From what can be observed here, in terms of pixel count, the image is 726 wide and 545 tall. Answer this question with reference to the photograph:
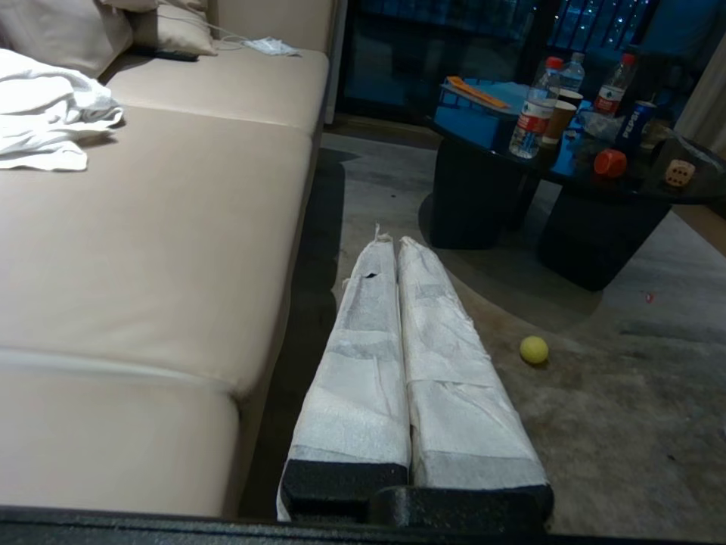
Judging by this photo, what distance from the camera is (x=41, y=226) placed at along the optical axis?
603mm

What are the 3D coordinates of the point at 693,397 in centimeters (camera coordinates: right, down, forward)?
(81.2, 30.7, 122.3)

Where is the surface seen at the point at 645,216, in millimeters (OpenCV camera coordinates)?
(766, -152, 1359)

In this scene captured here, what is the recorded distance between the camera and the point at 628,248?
1.425m

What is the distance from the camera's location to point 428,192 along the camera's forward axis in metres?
1.964

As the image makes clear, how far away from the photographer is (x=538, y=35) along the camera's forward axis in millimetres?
2457

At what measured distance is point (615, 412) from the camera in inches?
44.48

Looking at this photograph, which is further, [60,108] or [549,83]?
[549,83]

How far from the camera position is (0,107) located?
31.18 inches

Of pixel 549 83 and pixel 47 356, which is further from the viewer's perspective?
pixel 549 83

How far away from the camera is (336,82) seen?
91.14 inches

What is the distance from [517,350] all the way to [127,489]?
3.472ft

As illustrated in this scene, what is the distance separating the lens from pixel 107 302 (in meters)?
0.519

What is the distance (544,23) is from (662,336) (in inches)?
67.28

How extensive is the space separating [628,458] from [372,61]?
2.160m

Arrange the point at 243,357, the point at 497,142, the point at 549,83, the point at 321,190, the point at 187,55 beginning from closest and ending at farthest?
the point at 243,357 → the point at 549,83 → the point at 497,142 → the point at 187,55 → the point at 321,190

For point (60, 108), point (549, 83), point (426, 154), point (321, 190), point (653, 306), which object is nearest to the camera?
point (60, 108)

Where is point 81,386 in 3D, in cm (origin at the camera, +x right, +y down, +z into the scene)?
(-25.3, 10.2, 42.9)

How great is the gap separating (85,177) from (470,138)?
2.765ft

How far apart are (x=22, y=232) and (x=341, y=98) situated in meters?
2.222

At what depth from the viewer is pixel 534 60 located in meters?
2.522

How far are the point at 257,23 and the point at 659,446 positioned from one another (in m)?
1.674

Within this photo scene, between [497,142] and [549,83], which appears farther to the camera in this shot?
[497,142]
